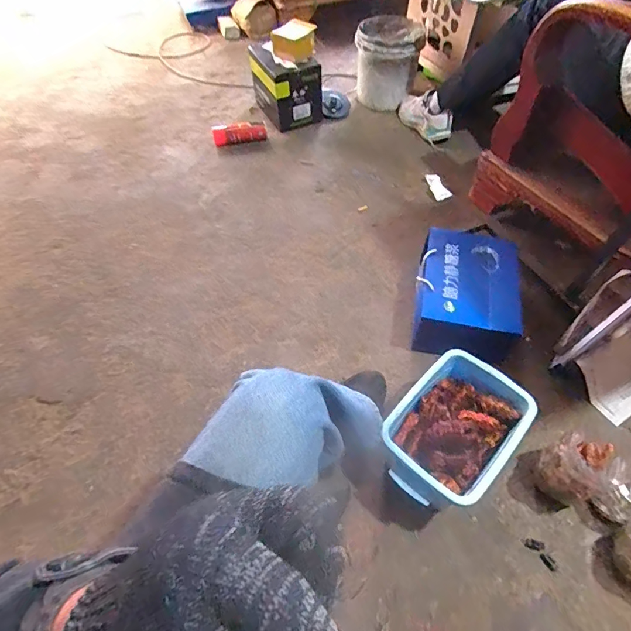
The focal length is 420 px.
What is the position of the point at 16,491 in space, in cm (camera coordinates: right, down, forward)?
(-59.9, 35.2, 83.5)

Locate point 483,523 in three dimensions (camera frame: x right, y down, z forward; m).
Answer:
(0.323, 0.401, 0.804)

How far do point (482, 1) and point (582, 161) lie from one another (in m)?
0.667

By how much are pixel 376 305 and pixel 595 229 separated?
64.4 cm

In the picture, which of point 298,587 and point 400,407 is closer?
point 298,587

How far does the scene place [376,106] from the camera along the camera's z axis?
1710 millimetres

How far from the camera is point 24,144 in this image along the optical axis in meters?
1.395

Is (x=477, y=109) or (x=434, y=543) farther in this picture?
(x=477, y=109)

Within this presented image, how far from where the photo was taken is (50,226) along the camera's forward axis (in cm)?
127.0

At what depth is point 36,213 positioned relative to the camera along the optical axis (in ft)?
4.238

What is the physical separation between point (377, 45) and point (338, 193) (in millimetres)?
654

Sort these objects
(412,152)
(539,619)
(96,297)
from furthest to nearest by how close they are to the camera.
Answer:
(412,152)
(96,297)
(539,619)

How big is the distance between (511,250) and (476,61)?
0.744 meters

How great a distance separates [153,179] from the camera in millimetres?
1409

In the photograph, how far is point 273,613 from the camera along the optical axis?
0.135m

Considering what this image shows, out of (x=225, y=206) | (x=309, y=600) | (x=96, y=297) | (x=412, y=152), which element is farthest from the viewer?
(x=412, y=152)

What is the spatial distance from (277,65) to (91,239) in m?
0.943

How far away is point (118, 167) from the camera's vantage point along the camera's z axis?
145.0 cm

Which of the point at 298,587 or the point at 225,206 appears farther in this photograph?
the point at 225,206

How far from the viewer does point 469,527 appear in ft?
2.627

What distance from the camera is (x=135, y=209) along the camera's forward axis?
52.11 inches

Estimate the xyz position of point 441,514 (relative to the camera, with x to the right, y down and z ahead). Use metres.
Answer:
(0.245, 0.388, 0.814)

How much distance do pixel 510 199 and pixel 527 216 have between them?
0.072 m
